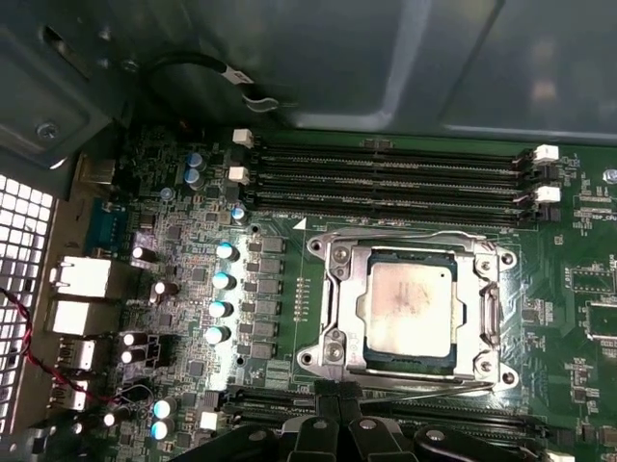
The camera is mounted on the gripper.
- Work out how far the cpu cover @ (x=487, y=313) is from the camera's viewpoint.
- About 7.0 inches
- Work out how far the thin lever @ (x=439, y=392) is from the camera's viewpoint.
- About 6.9 inches
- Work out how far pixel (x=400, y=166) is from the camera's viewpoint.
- About 7.8 inches
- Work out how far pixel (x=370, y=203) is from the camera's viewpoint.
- About 7.7 inches
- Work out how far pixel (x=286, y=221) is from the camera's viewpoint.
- About 7.8 inches
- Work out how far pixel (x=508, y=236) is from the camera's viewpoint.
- About 7.4 inches
